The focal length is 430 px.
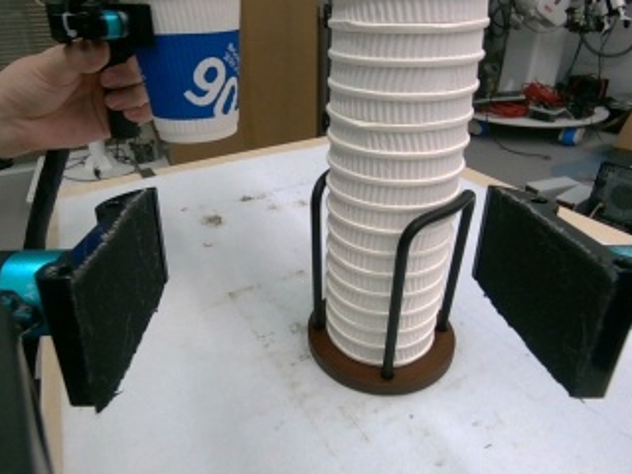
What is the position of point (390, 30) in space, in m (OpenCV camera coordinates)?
(0.032, -0.091, 0.192)

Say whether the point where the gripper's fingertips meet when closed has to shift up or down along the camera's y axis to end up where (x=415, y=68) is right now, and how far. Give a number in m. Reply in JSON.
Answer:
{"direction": "up", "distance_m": 0.084}

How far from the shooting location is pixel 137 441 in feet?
0.83

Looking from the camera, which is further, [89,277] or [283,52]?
[283,52]

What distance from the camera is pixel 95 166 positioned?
209.5cm

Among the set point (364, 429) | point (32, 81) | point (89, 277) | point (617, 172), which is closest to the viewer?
point (89, 277)

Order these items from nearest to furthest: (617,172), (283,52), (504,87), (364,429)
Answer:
1. (364,429)
2. (617,172)
3. (283,52)
4. (504,87)

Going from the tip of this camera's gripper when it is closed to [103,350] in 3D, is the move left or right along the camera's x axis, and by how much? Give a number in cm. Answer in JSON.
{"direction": "left", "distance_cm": 4.0}

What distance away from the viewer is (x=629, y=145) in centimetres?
236.3

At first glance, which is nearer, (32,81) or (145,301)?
(145,301)

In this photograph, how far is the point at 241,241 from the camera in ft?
1.49

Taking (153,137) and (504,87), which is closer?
(153,137)

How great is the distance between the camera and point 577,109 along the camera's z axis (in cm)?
281.6

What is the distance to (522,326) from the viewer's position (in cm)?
9.9

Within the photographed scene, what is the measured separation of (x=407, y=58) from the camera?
0.20m

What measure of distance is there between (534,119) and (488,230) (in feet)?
9.94

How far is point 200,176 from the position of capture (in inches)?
24.07

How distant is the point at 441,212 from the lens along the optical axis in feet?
0.77

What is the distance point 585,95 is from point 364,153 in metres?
3.32

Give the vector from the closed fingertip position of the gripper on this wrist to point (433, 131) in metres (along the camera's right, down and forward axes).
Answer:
(0.056, -0.058, 0.103)

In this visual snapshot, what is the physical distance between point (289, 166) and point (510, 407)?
1.490 feet

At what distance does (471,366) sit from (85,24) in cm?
33.2

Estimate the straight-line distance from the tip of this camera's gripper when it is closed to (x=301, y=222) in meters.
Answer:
0.38

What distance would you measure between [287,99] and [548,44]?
6.066ft

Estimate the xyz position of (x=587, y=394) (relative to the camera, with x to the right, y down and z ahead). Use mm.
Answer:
(50, 29, 83)

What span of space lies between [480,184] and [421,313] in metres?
0.36

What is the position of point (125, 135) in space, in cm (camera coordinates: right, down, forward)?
(-16.2, -8.7, 35.3)
